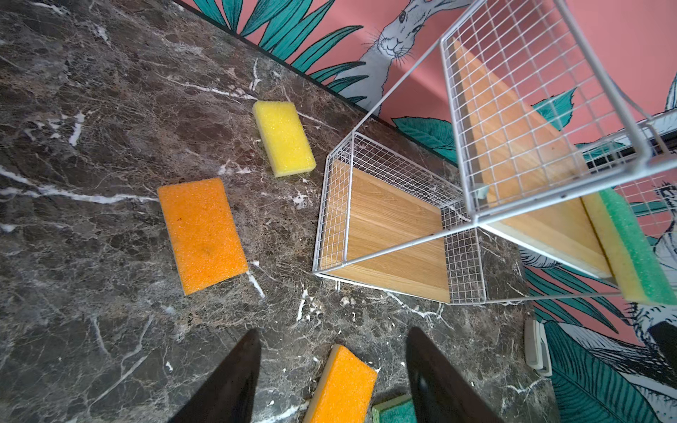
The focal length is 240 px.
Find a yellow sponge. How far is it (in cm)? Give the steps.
Location: (278, 122)
Edges: (271, 101), (296, 173)
Size in the image = sqrt((296 - 271)**2 + (173 - 101)**2) = 76 px
Actual size ~ 11.7 cm
Depth = focal length * actual size / size in the image = 240 * 11.7 / 76 = 36.9 cm
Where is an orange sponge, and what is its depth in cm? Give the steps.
Location: (196, 209)
Edges: (187, 182), (217, 282)
Size in the image = sqrt((217 - 187)**2 + (282 - 182)**2) = 104 px
Actual size ~ 11.5 cm
Depth = focal length * actual size / size in the image = 240 * 11.5 / 104 = 26.5 cm
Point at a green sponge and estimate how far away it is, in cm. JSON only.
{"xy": [612, 204], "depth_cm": 27.6}
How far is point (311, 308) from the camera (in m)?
0.331
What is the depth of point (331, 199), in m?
0.393
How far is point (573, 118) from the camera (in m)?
0.562
